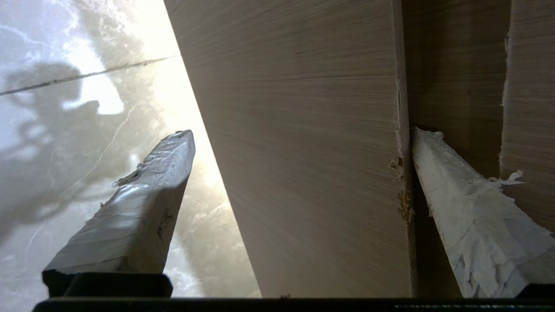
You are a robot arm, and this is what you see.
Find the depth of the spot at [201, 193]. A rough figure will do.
It's 61 cm away.
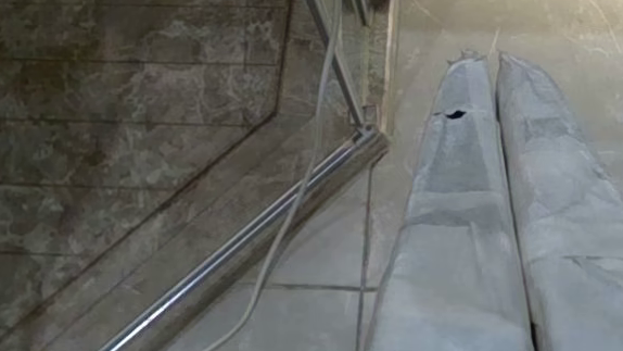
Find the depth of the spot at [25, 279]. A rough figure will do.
It's 81 cm away.
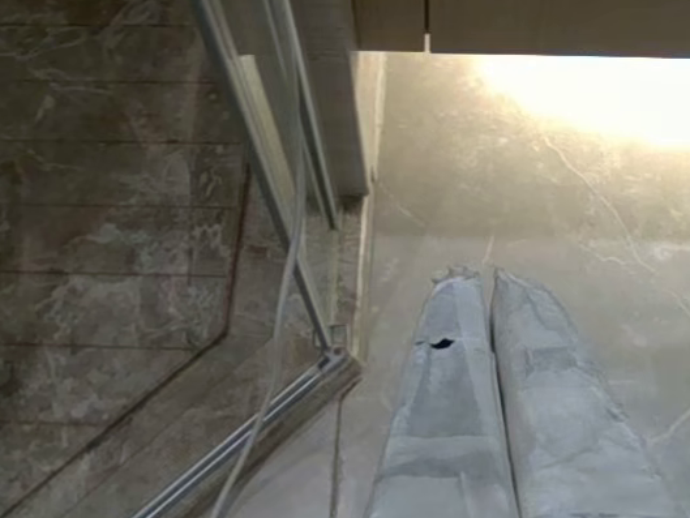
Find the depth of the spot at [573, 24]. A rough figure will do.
It's 68 cm away.
